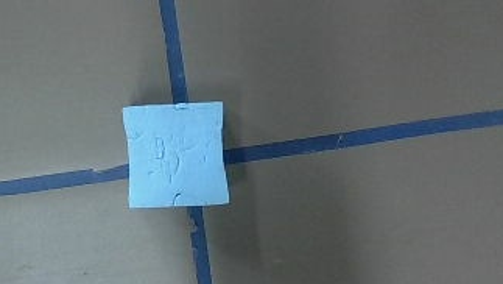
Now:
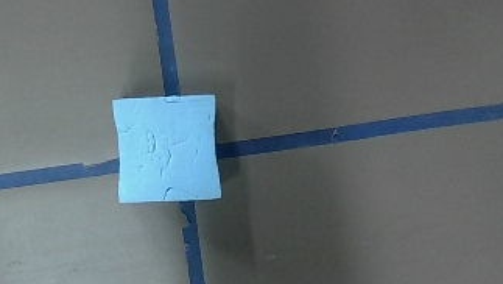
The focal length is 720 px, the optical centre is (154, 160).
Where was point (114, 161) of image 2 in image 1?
[123, 167]
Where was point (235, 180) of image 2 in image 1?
[243, 185]
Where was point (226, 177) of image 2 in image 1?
[234, 182]
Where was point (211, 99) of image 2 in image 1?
[218, 105]
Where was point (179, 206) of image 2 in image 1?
[188, 211]
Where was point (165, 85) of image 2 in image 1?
[173, 92]
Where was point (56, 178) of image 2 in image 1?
[66, 184]
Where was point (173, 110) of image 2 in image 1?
[182, 116]
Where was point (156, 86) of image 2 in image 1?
[164, 94]
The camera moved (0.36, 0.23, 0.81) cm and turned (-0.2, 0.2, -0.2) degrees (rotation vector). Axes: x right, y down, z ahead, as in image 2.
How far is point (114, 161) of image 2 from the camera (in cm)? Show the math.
In image 1: (123, 167)
Lens distortion: small
With the camera's turn undone = (123, 167) rotated by (0.2, -0.2, 0.2) degrees = (120, 164)
Parallax in x = 120 - 114 = 6 px, too small to triangulate
Estimated depth ~ 47.4 cm
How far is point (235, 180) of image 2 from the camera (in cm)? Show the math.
In image 1: (243, 185)
Lens distortion: small
With the camera's turn undone = (243, 185) rotated by (0.2, -0.2, 0.2) degrees = (240, 183)
Parallax in x = 240 - 235 = 5 px, too small to triangulate
Estimated depth ~ 47.2 cm
